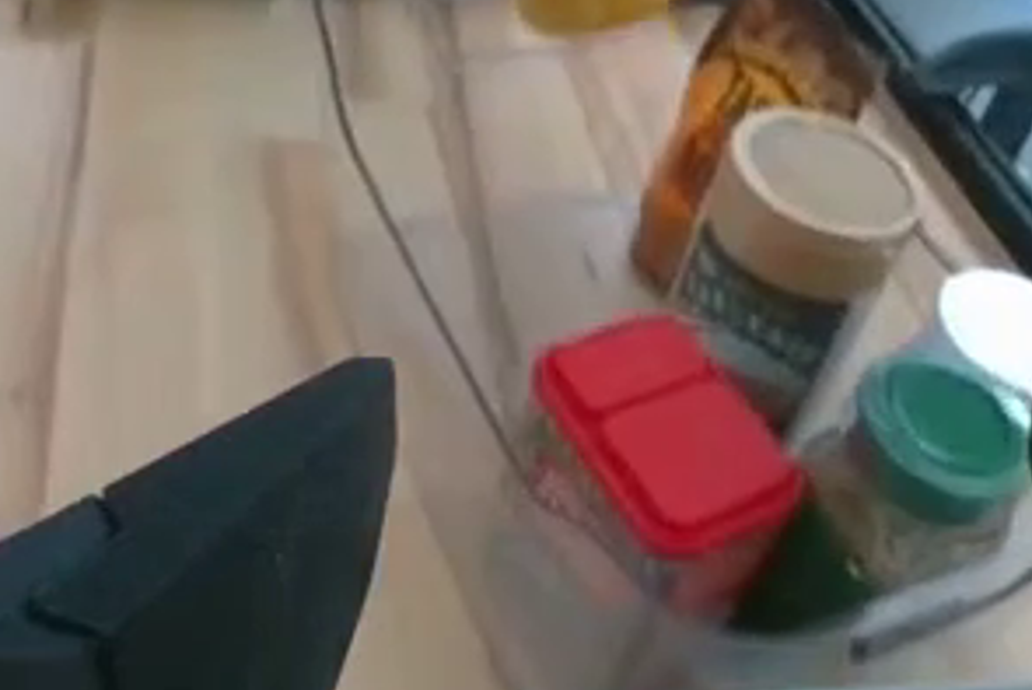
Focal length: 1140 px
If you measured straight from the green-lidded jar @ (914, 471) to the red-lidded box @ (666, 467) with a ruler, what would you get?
Straight line: 2.2in.
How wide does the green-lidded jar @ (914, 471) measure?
That'd be about 1.7in.
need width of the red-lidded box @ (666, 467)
Maybe 2.0in.
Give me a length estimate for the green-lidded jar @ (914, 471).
Roughly 2.5in.
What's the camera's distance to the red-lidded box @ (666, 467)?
Roughly 10.5in.
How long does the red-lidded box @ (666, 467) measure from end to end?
I make the red-lidded box @ (666, 467) about 2.8in.
